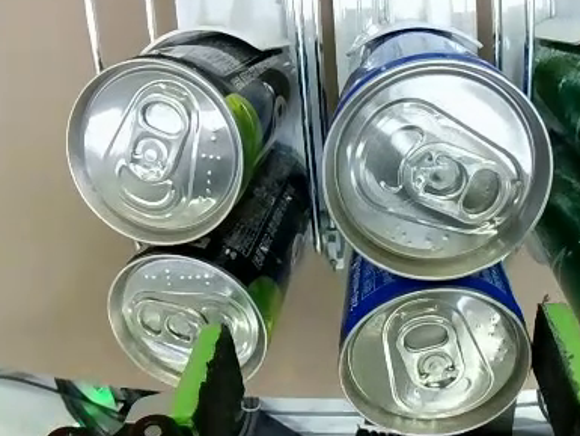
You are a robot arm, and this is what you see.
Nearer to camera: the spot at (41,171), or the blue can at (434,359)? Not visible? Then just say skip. the blue can at (434,359)
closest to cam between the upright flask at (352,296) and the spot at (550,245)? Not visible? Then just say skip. skip
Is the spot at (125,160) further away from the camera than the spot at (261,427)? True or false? false
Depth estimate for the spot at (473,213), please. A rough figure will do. approx. 12 centimetres
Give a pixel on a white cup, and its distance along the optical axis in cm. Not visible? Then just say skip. skip
